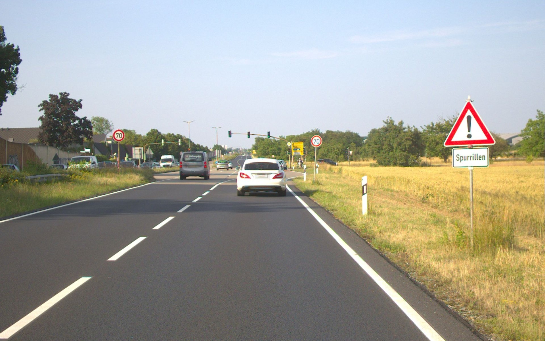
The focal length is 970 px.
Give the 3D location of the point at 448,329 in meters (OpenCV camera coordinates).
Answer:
(1.57, 1.42, 8.61)

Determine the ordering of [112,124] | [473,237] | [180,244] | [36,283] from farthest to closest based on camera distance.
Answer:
[112,124]
[473,237]
[180,244]
[36,283]

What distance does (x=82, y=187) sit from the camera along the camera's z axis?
1506 inches

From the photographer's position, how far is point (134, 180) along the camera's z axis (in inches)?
1860

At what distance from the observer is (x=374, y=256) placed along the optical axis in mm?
15343

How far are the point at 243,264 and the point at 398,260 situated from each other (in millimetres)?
2456

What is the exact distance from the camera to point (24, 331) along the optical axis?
8.48 meters

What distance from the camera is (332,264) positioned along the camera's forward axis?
13.7 meters

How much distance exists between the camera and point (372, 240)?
1809cm

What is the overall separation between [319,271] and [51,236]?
23.6 ft

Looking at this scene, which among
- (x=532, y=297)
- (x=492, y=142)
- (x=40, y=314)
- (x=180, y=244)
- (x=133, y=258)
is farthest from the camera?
(x=180, y=244)

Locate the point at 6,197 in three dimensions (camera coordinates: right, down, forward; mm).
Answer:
(-7371, 836, 27169)

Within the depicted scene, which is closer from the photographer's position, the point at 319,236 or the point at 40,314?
the point at 40,314

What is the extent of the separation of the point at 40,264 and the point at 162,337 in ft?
19.6

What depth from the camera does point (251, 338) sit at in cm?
819

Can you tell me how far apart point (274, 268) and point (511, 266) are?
11.0 ft

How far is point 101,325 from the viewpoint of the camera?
876 cm

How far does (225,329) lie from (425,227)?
41.4 feet

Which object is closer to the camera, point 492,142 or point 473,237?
point 492,142

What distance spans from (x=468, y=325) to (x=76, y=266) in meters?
6.18

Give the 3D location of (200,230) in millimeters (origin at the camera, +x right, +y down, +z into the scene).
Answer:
(-1422, 1262, 19599)

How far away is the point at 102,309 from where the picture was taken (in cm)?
964
